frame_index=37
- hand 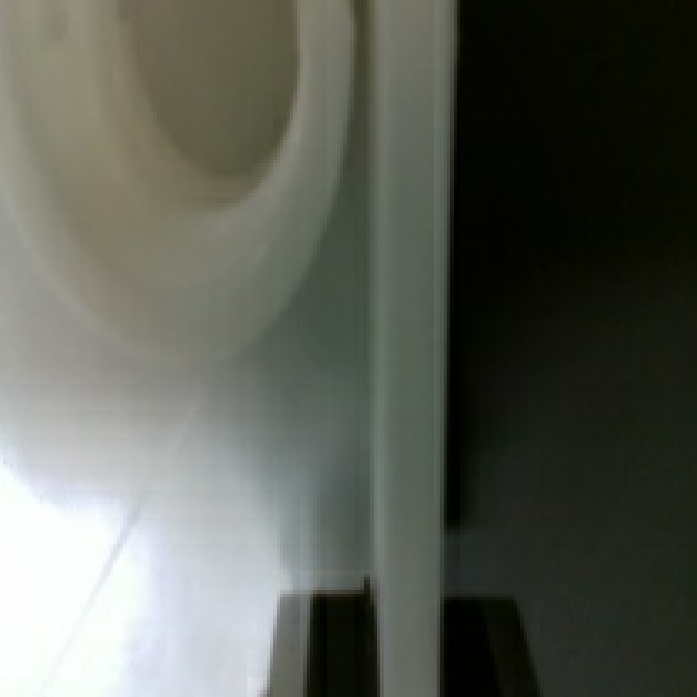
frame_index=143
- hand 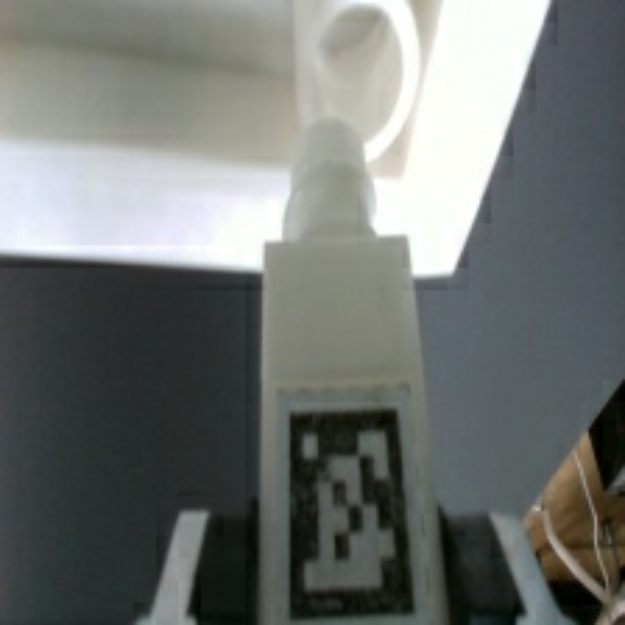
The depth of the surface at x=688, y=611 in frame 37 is 0.110 m.
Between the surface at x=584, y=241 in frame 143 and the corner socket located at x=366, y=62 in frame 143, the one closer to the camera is the corner socket located at x=366, y=62 in frame 143.
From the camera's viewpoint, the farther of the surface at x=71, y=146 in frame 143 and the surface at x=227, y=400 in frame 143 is the surface at x=227, y=400 in frame 143.
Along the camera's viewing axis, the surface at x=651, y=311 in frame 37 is 0.097 m out.
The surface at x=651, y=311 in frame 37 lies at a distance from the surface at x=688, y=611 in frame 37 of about 0.041 m.
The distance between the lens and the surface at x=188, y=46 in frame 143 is 0.139 m.
